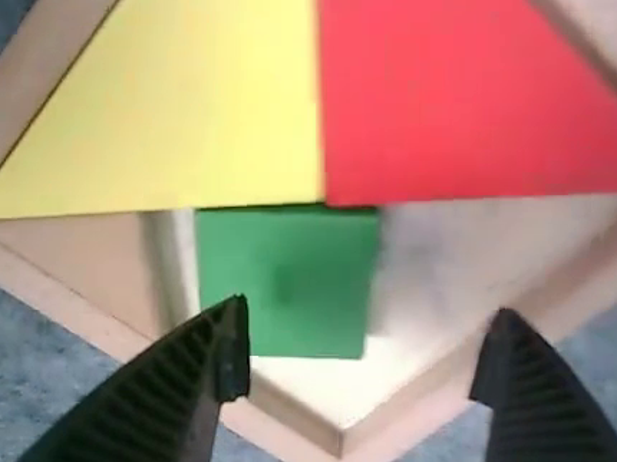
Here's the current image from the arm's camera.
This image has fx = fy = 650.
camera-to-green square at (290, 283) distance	13.2 centimetres
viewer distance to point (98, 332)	14.0 centimetres
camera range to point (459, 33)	10.8 centimetres
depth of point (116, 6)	10.7 centimetres
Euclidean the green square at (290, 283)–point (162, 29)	5.4 centimetres
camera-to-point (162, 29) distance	10.8 centimetres
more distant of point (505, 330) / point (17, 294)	point (17, 294)
